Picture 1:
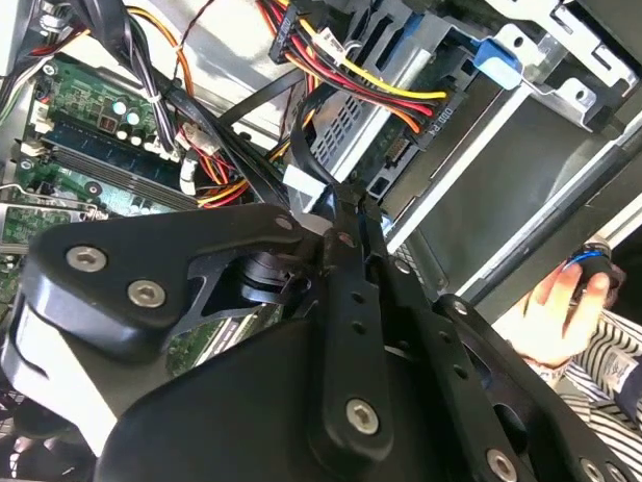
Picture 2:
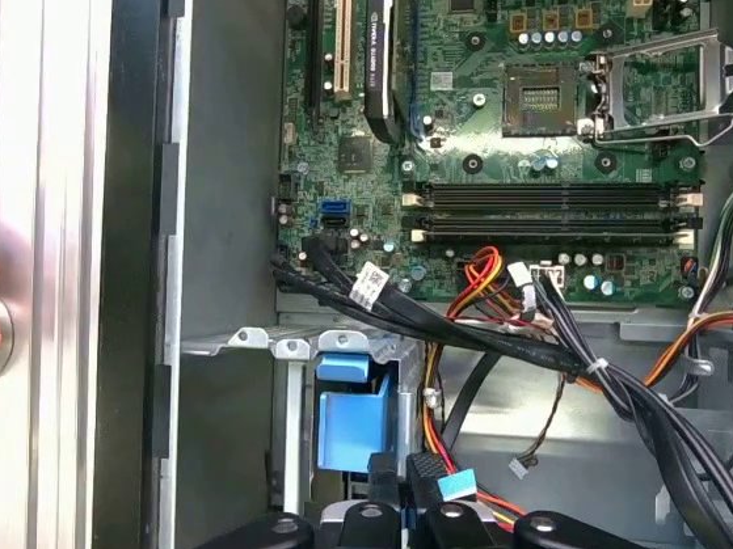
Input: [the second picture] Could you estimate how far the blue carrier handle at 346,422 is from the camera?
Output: 177 mm
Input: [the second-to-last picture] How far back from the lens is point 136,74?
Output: 204 mm
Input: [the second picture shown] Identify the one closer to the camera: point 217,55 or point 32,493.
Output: point 217,55
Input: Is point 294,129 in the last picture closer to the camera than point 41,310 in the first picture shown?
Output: nope
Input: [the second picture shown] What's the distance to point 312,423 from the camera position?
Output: 183 mm
